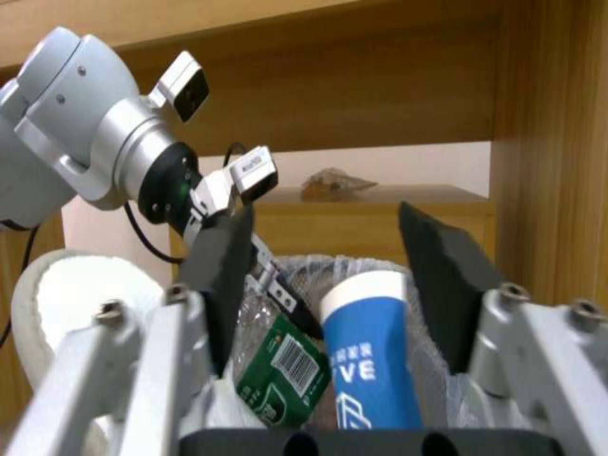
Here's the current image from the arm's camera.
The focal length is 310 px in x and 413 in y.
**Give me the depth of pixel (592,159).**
347 millimetres

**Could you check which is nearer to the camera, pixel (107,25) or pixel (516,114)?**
Pixel (107,25)

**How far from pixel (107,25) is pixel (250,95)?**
353 millimetres

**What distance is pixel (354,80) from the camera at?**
705 millimetres

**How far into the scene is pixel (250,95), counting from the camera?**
771 millimetres

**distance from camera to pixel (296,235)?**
541 millimetres

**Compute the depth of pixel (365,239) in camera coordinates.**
513 millimetres

